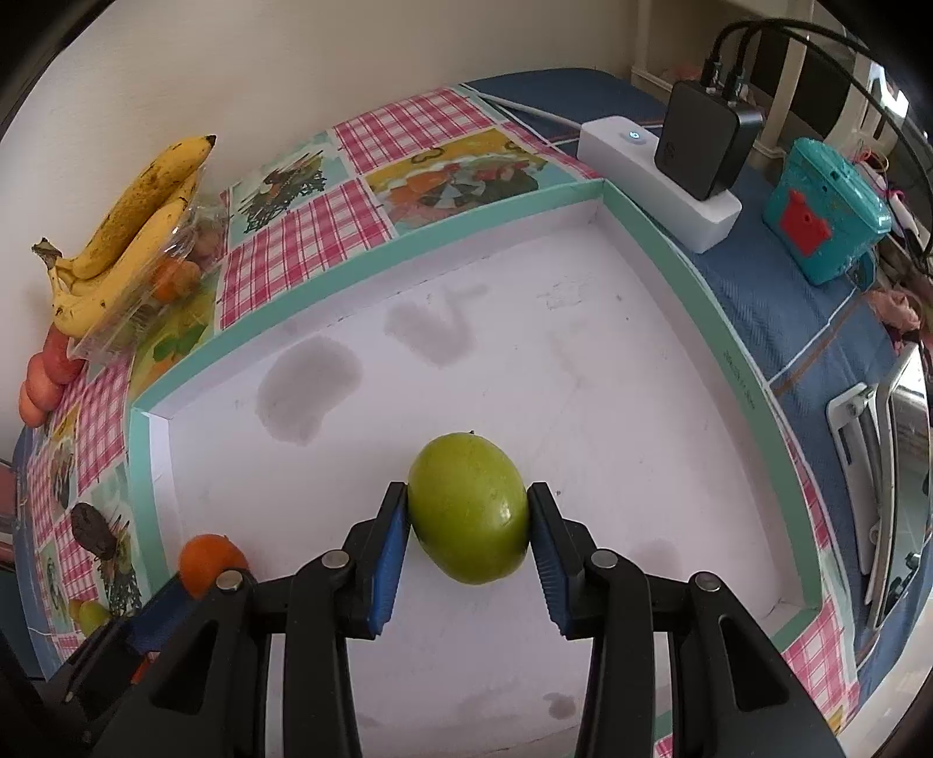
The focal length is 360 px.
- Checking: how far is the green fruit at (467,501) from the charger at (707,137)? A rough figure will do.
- It comes to 8 inches.
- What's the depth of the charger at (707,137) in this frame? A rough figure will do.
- 4 inches.
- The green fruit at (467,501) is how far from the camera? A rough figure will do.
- Its depth is about 4 inches.
